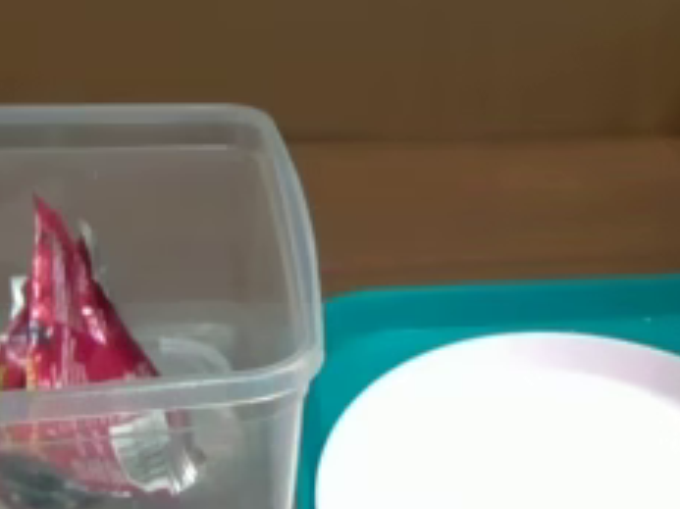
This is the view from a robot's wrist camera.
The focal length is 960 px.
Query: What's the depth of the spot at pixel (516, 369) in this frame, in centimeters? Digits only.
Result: 38.1
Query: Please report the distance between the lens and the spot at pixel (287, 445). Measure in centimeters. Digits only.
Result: 24.5
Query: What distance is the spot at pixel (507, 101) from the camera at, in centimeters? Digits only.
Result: 63.0
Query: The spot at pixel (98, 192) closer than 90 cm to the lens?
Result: yep
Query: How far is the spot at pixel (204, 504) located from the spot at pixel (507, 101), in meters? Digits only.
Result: 0.442
